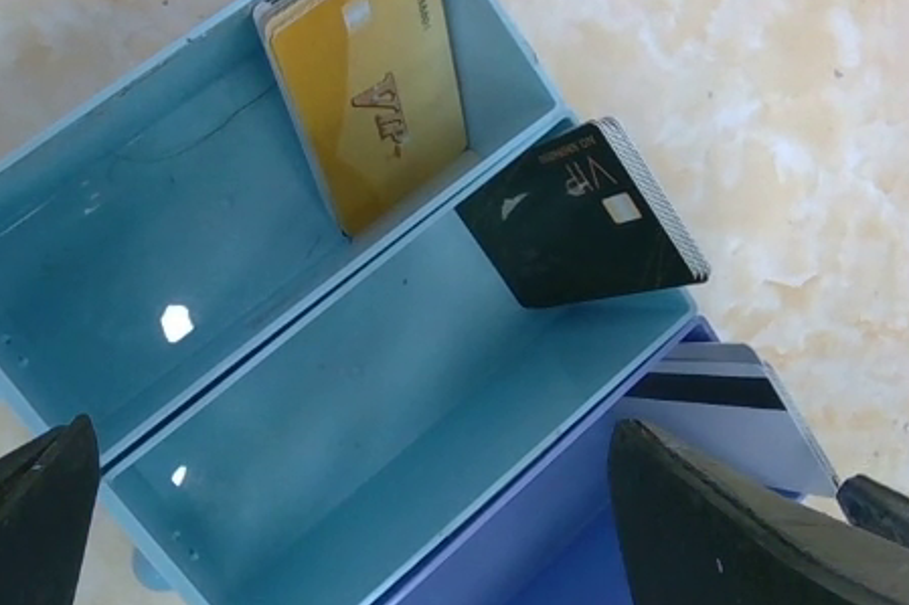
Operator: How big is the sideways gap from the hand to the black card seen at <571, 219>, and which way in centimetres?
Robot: right by 6.7 centimeters
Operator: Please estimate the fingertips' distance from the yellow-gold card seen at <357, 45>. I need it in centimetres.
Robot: roughly 14.0 centimeters
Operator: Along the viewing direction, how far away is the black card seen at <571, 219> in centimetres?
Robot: roughly 26.5 centimeters
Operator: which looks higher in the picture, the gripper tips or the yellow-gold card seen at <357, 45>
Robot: the yellow-gold card seen at <357, 45>
